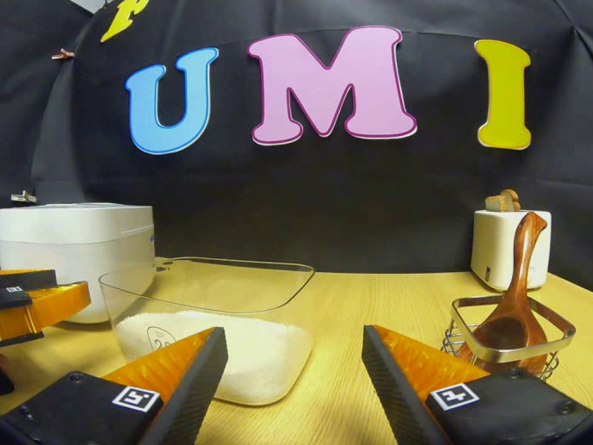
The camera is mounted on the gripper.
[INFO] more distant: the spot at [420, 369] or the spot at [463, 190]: spot at [463, 190]
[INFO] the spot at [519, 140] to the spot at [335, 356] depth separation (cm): 15.6
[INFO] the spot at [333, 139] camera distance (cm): 55.4
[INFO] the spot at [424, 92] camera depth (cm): 47.4
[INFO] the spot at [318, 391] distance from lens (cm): 22.2
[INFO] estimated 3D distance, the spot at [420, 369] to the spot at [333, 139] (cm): 53.5
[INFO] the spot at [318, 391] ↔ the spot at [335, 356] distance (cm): 7.3
